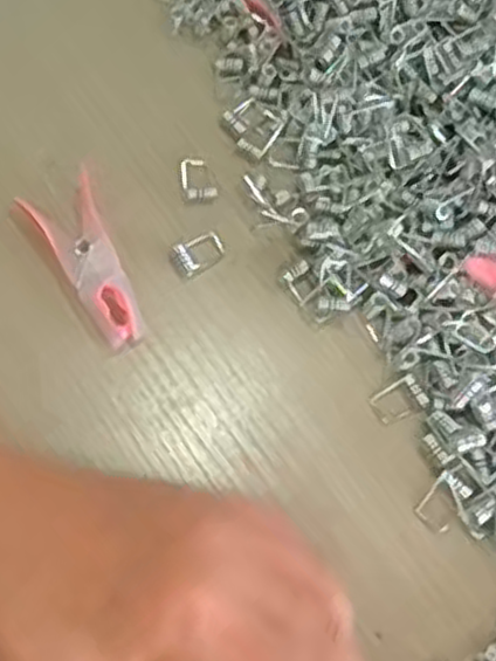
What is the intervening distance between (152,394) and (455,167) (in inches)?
6.76

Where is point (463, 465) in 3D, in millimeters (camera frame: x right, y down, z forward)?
(85, 53, 350)

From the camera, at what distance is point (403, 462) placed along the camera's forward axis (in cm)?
35.0

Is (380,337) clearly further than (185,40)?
No

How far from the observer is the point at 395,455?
351 mm

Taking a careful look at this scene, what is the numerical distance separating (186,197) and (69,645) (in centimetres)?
20.2

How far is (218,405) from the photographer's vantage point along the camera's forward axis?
343 millimetres

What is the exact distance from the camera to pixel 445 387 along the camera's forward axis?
0.357 m

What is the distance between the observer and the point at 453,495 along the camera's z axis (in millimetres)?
345

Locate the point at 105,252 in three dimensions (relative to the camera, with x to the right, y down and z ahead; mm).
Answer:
(-59, -32, 350)

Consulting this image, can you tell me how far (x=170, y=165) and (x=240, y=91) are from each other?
0.056m

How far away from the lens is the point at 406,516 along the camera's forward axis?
1.122 feet

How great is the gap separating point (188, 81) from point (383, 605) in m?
0.247

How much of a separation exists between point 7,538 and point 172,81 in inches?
9.44

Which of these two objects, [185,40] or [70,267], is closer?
[70,267]

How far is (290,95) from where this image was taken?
15.87 inches

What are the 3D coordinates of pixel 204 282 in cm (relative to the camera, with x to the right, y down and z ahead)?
(-1.9, -2.1, 36.4)

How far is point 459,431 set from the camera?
1.137 ft

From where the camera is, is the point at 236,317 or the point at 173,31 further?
the point at 173,31

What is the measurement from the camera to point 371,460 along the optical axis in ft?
1.140

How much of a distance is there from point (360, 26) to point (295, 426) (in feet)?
0.643
